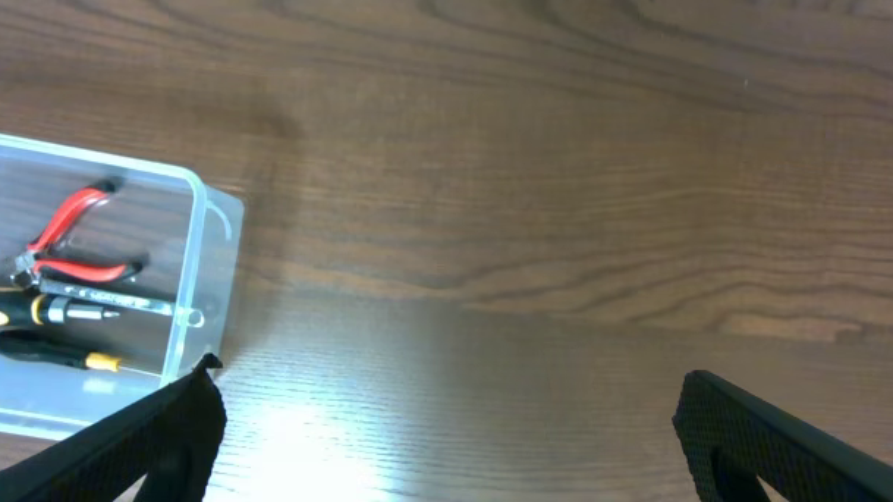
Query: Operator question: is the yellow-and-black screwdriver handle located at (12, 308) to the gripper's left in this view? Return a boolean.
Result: True
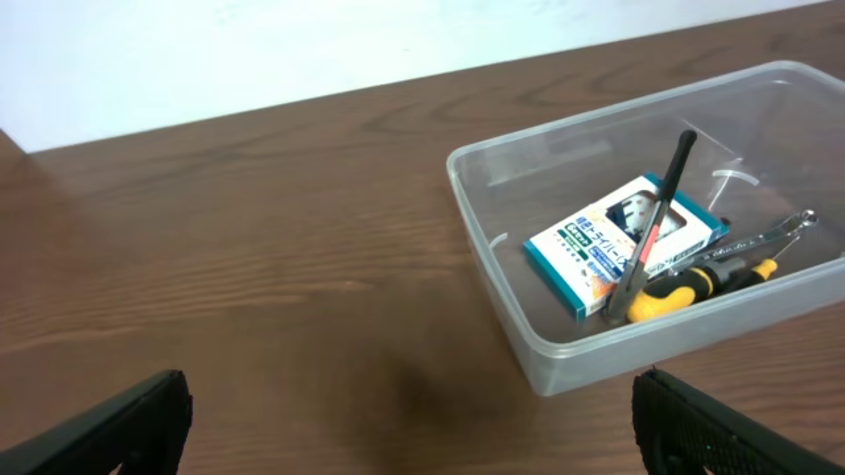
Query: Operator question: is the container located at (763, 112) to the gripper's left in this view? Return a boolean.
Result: False
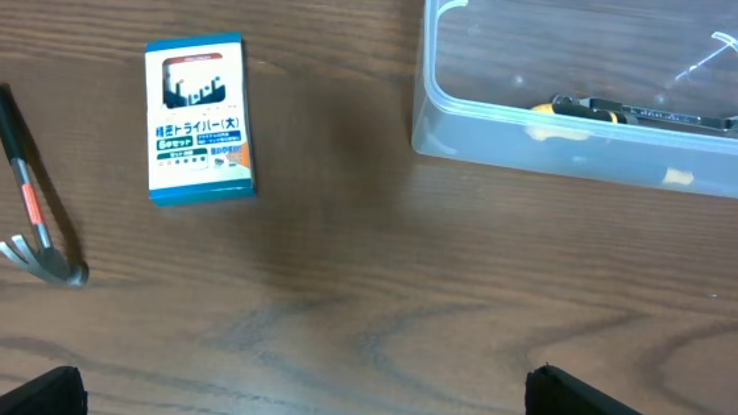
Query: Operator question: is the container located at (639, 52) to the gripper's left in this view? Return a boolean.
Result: False
